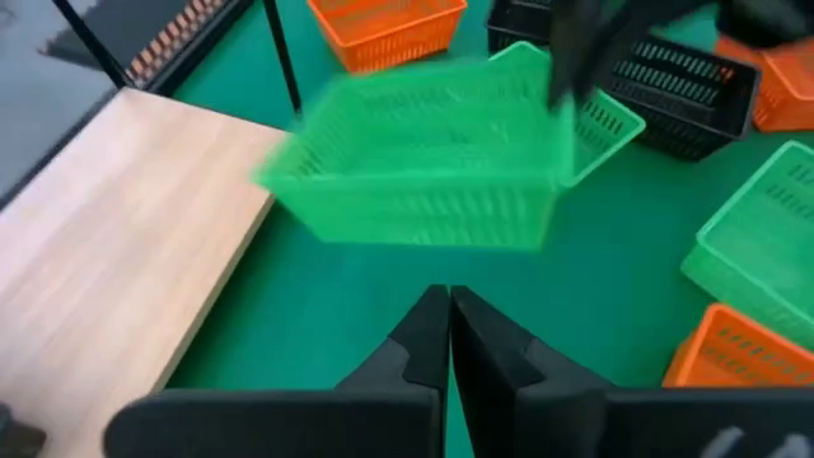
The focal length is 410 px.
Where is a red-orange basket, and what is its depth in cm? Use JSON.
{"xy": [386, 42], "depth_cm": 44.0}
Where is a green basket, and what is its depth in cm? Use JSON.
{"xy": [767, 230], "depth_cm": 37.2}
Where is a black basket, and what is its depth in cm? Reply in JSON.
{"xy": [688, 88], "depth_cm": 45.3}
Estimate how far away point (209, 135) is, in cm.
36.7
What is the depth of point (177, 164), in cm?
35.0
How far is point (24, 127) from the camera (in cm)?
152.6
